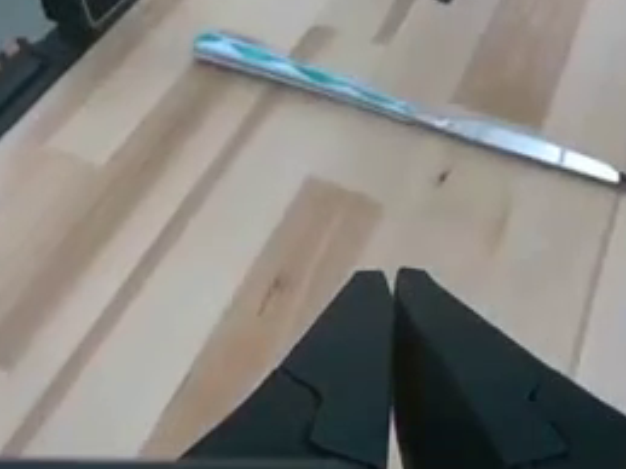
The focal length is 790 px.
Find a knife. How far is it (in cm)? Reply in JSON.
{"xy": [221, 49], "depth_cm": 40.5}
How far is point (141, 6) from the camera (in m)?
0.441
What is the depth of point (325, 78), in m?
0.396
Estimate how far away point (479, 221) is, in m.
0.344
